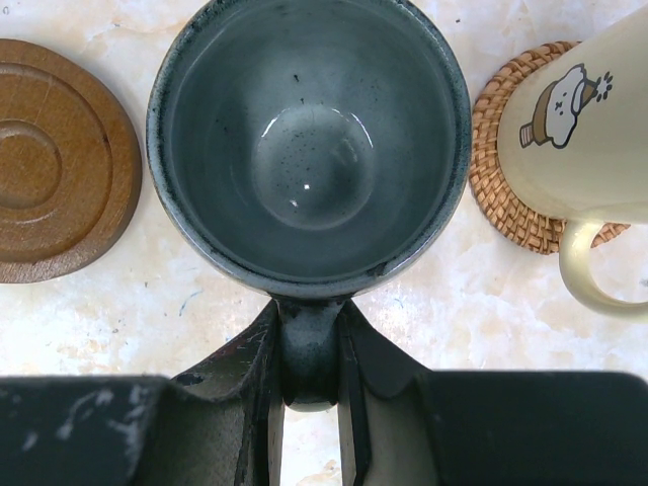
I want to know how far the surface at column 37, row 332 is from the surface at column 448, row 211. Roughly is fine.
21 cm
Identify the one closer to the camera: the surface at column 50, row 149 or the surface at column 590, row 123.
the surface at column 590, row 123
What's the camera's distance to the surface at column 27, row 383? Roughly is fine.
3 cm
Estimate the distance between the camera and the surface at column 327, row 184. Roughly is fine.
14 cm
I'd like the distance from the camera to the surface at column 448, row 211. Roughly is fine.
10 cm
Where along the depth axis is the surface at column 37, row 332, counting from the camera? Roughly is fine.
20 cm
